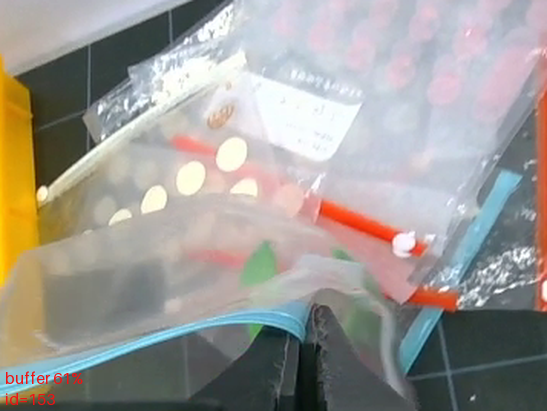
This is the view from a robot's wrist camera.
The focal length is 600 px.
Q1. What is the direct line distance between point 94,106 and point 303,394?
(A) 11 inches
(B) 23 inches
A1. (B) 23 inches

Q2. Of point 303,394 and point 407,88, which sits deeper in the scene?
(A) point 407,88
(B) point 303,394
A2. (A) point 407,88

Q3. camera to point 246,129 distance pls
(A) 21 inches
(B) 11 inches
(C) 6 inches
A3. (A) 21 inches

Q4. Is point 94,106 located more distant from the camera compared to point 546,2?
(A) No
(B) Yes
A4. (B) Yes

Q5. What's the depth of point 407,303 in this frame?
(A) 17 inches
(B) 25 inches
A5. (A) 17 inches

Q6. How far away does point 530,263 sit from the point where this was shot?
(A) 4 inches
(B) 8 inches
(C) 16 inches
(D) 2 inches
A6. (C) 16 inches

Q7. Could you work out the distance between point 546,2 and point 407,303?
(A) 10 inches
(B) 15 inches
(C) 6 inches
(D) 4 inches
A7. (A) 10 inches

